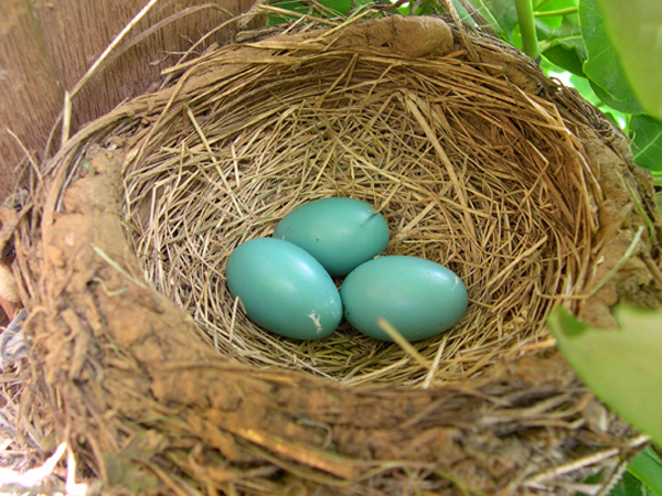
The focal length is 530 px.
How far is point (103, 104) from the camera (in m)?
0.107
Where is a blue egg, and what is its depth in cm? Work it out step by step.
Position in the image: (403, 297)
Edge pixels: (340, 294), (467, 300)
Apparent size = √((467 − 340)² + (300 − 294)²) = 127 px
Physical size ≈ 2.6 cm
Distance = focal length × physical size / apparent size = 530 × 2.6 / 127 = 10.9 cm
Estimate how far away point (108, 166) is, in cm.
10.0
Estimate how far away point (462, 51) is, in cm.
11.7
